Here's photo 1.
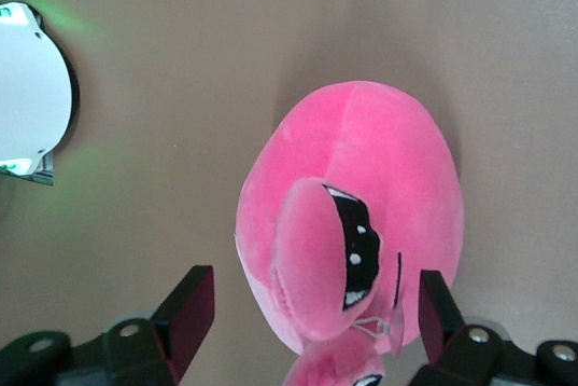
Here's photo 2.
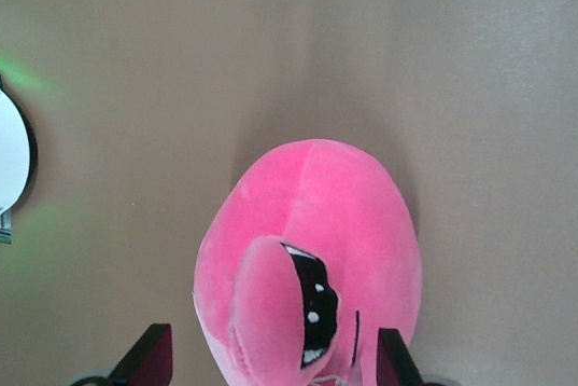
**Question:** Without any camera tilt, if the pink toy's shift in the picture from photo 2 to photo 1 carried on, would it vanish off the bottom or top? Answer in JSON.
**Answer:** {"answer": "top"}

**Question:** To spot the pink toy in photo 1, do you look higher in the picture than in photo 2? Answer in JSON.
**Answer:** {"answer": "yes"}

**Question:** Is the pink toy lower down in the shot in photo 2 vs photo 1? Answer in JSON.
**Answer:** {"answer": "yes"}

